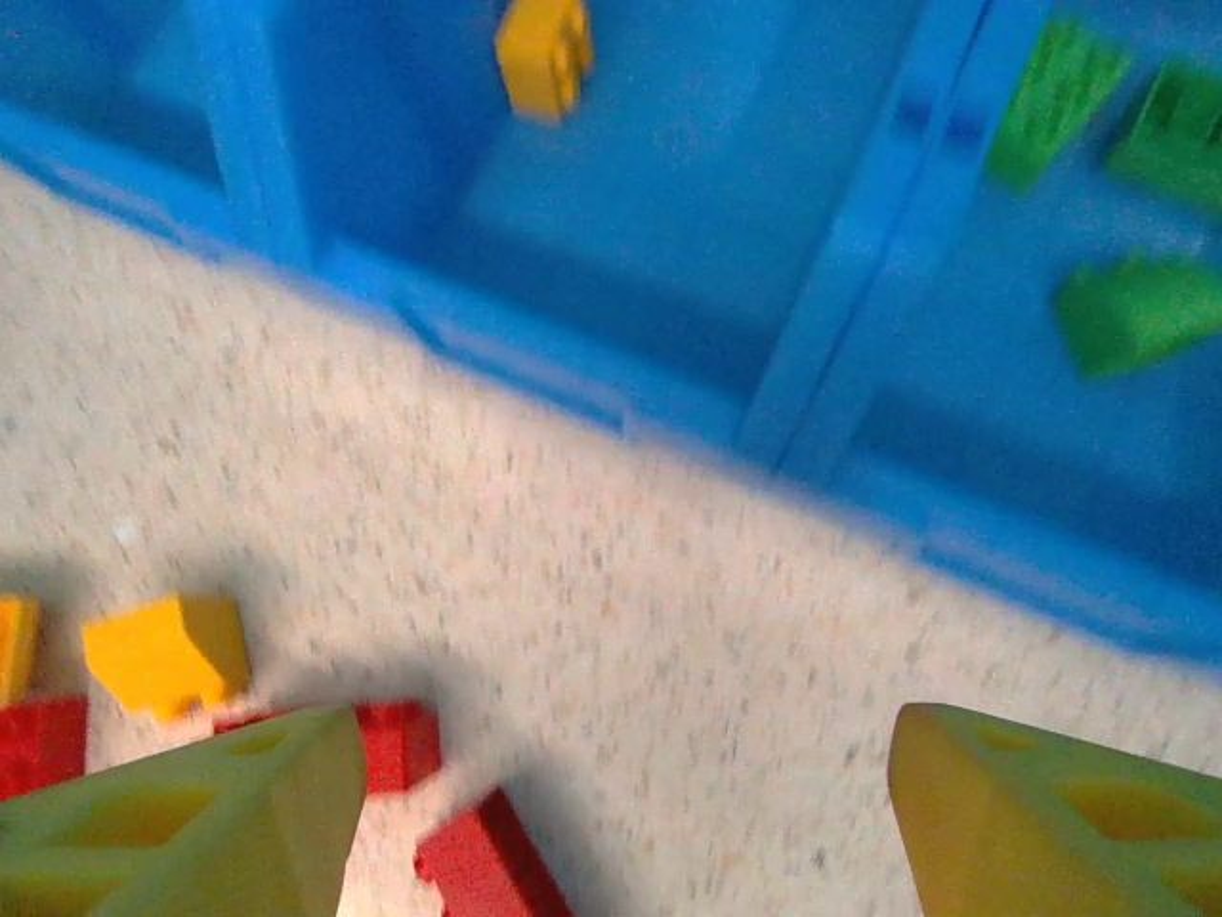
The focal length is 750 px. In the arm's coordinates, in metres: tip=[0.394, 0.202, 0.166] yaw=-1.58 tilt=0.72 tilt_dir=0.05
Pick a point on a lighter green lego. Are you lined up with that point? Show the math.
Lighter green lego: pixel (1075, 71)
Going straight down, the gripper lands at: (649, 696)
Error right in the picture ≈ 0.144 m
Error up in the picture ≈ 0.196 m
Picture right, in the arm's axes = (cos(yaw), sin(yaw)) = (cos(-1.58), sin(-1.58)) = (-0.009, -1.000)
Picture up, in the arm's axes = (-sin(yaw), cos(yaw)) = (1.000, -0.009)
Move = error right * picture right + error up * picture up = 0.144 * (-0.009, -1.000) + 0.196 * (1.000, -0.009) = (0.195, -0.146) m
New position = tip + move = (0.394, 0.202) + (0.195, -0.146) = (0.589, 0.056) m
Length of the move = sqrt(0.195^2 + (-0.146)^2) = 0.244 m
Lined up (within 0.02 m)? 0.244 >= 0.02, so no
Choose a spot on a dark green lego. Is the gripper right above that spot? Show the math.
Dark green lego: pixel (1169, 151)
Going straight down, the gripper lands at: (649, 696)
Error right in the picture ≈ 0.169 m
Error up in the picture ≈ 0.166 m
Picture right, in the arm's axes = (cos(yaw), sin(yaw)) = (cos(-1.58), sin(-1.58)) = (-0.009, -1.000)
Picture up, in the arm's axes = (-sin(yaw), cos(yaw)) = (1.000, -0.009)
Move = error right * picture right + error up * picture up = 0.169 * (-0.009, -1.000) + 0.166 * (1.000, -0.009) = (0.164, -0.170) m
New position = tip + move = (0.394, 0.202) + (0.164, -0.170) = (0.558, 0.032) m
Length of the move = sqrt(0.164^2 + (-0.170)^2) = 0.236 m
Lined up (within 0.02 m)? 0.236 >= 0.02, so no
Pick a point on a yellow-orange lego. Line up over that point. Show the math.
Yellow-orange lego: pixel (167, 658)
Going straight down, the gripper lands at: (649, 696)
Error right in the picture ≈ -0.143 m
Error up in the picture ≈ 0.012 m
Picture right, in the arm's axes = (cos(yaw), sin(yaw)) = (cos(-1.58), sin(-1.58)) = (-0.009, -1.000)
Picture up, in the arm's axes = (-sin(yaw), cos(yaw)) = (1.000, -0.009)
Move = error right * picture right + error up * picture up = -0.143 * (-0.009, -1.000) + 0.012 * (1.000, -0.009) = (0.013, 0.143) m
New position = tip + move = (0.394, 0.202) + (0.013, 0.143) = (0.407, 0.345) m
Length of the move = sqrt(0.013^2 + 0.143^2) = 0.144 m
Lined up to begin with (within 0.02 m)? 0.144 >= 0.02, so no
